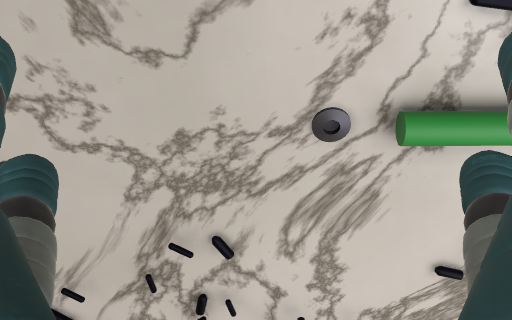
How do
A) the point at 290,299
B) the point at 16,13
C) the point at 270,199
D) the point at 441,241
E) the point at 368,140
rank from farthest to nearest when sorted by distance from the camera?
the point at 290,299 > the point at 441,241 > the point at 270,199 > the point at 368,140 > the point at 16,13

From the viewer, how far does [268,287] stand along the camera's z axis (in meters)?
0.586

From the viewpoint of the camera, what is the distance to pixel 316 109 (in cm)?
43.4

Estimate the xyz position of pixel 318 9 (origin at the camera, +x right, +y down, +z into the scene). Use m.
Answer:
(0.050, -0.119, 0.379)

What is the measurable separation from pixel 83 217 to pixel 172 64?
213mm

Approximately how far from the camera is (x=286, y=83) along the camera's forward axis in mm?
418

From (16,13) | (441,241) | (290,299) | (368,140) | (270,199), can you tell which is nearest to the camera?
(16,13)

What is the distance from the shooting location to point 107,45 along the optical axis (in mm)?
397

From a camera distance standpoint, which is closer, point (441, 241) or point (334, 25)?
point (334, 25)

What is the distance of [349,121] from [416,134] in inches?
2.35

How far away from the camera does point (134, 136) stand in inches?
17.80

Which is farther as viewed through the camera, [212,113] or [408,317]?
[408,317]

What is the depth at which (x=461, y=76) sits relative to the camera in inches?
16.29

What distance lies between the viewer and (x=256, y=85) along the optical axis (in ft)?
1.376

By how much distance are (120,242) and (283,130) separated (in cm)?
23.4

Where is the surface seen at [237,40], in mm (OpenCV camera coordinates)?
(-15, -99, 395)

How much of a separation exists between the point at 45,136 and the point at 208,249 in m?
0.213

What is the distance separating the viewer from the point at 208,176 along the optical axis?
1.579ft

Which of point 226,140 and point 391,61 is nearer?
point 391,61

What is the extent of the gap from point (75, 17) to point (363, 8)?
9.06 inches

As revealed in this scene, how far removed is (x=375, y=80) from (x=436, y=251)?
0.788 feet

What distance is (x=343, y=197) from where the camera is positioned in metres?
0.498

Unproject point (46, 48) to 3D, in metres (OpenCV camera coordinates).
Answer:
(-0.175, -0.093, 0.399)
